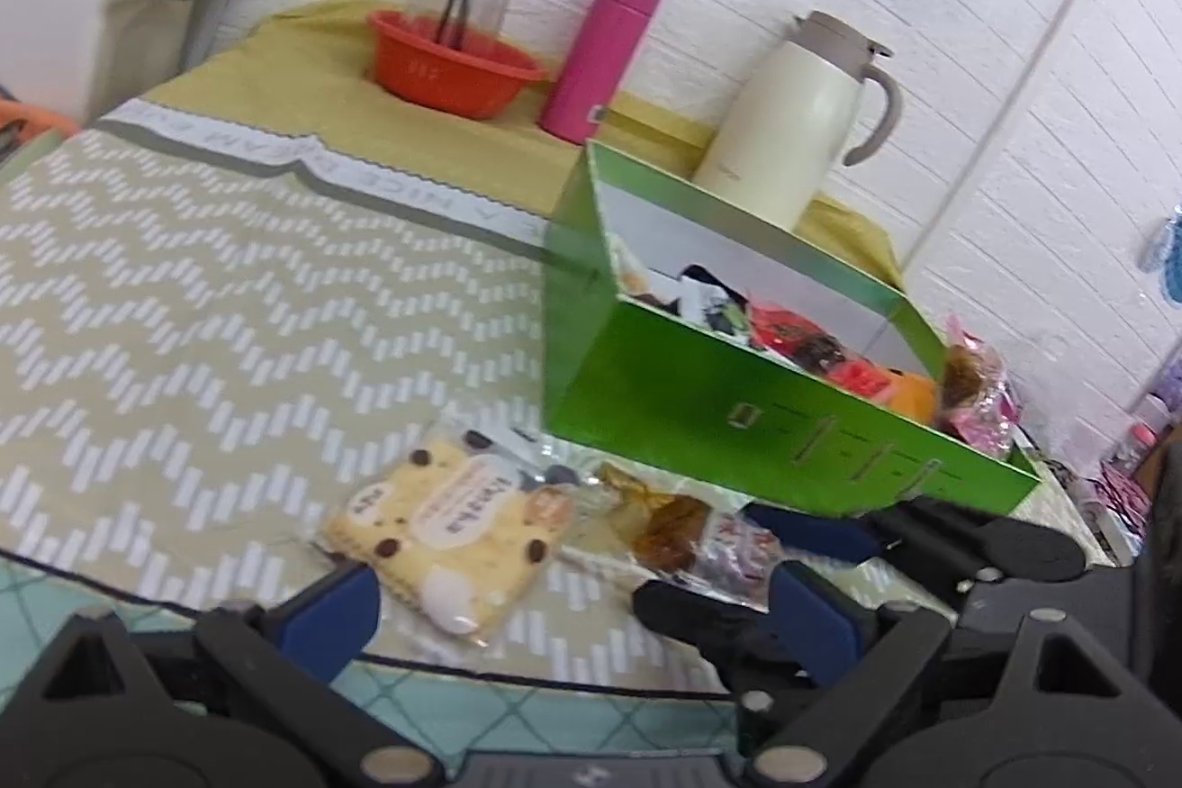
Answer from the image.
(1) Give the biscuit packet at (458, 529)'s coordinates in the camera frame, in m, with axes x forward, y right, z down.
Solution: (0.199, -0.043, 0.037)
